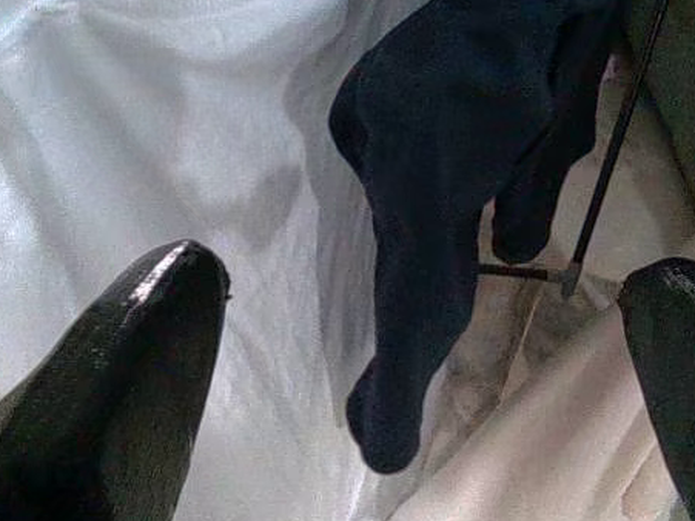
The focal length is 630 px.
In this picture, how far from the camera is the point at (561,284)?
It's 1014 mm away.

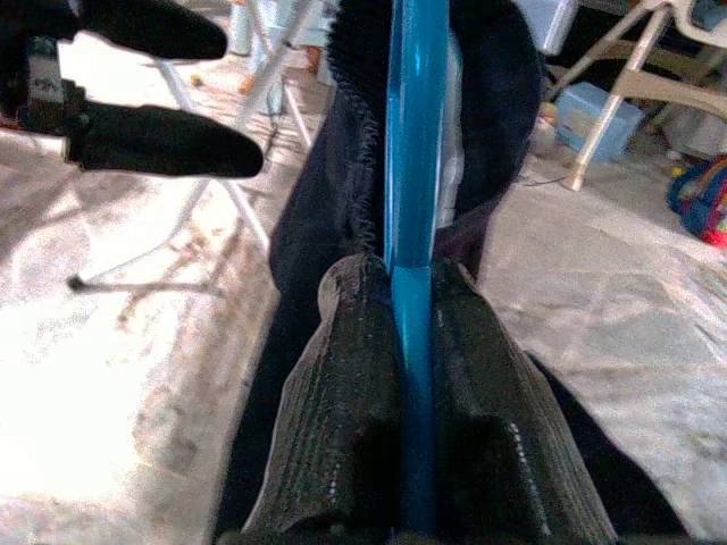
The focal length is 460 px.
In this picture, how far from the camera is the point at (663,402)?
It's 1066 mm away.

